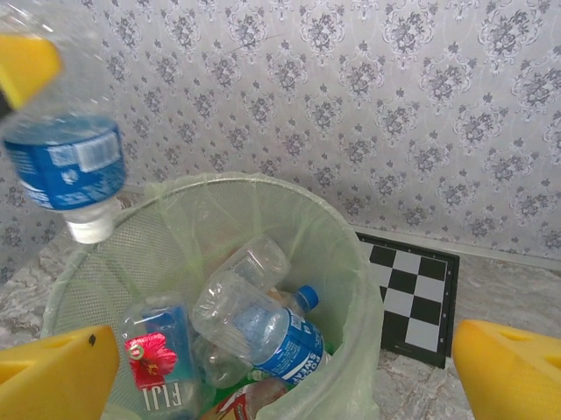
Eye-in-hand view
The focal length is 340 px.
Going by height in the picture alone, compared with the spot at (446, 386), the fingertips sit higher.
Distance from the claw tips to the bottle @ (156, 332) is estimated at 241 mm.
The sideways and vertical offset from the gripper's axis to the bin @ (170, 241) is 127 mm to the left and 126 mm down.
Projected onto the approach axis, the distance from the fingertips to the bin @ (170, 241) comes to 269 mm.
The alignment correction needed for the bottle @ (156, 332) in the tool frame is 109 mm to the left and 150 mm down.
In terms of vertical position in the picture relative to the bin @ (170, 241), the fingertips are further down.
